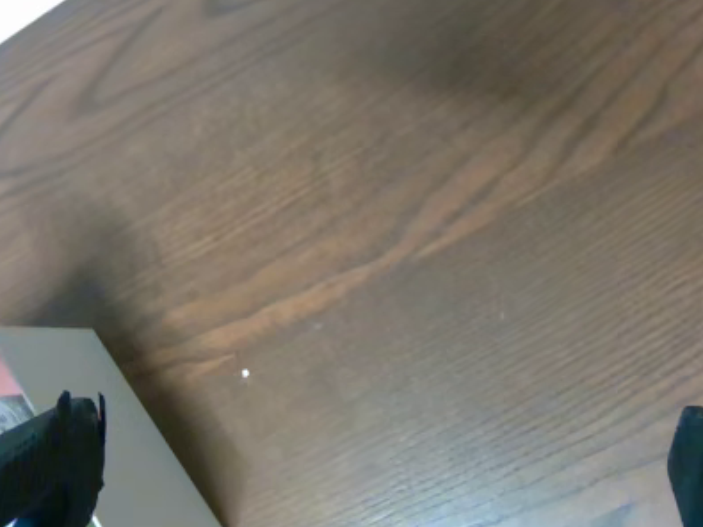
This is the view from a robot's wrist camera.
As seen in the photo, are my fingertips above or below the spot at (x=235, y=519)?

above

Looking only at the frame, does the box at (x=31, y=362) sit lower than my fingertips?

no

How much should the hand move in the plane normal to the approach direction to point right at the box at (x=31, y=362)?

8.6 inches left, 5.7 inches down

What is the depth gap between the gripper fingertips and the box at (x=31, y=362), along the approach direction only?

8.5 inches

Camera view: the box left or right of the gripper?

left

